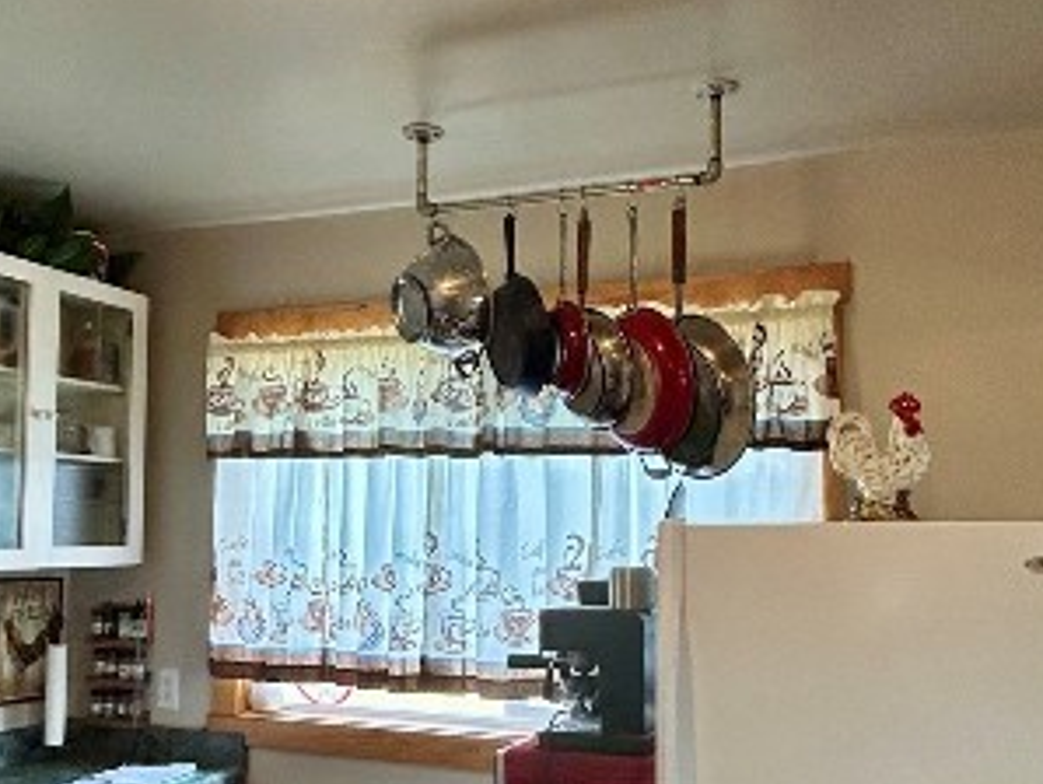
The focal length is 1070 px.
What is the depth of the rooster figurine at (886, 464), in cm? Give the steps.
Opposite edges: (901, 392), (900, 518)
Actual span ≈ 21.9 cm
Span in pixels = √((901 − 900)² + (518 − 392)²) = 126 px
Depth = focal length × actual span ÷ span in pixels = 1070 × 21.9 ÷ 126 = 186.0 cm
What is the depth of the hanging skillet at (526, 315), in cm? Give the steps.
Opposite edges: (508, 211), (534, 396)
Actual span ≈ 32.5 cm
Span in pixels = √((534 − 508)² + (396 − 211)²) = 187 px
Depth = focal length × actual span ÷ span in pixels = 1070 × 32.5 ÷ 187 = 186.0 cm
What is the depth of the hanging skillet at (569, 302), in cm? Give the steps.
Opposite edges: (572, 210), (570, 408)
Actual span ≈ 35.1 cm
Span in pixels = √((572 − 570)² + (408 − 210)²) = 198 px
Depth = focal length × actual span ÷ span in pixels = 1070 × 35.1 ÷ 198 = 189.7 cm
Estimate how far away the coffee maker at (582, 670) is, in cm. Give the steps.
Opposite edges: (618, 569), (618, 748)
Actual span ≈ 33.8 cm
Span in pixels = 748 − 569 = 179 px
Depth = focal length × actual span ÷ span in pixels = 1070 × 33.8 ÷ 179 = 202.0 cm
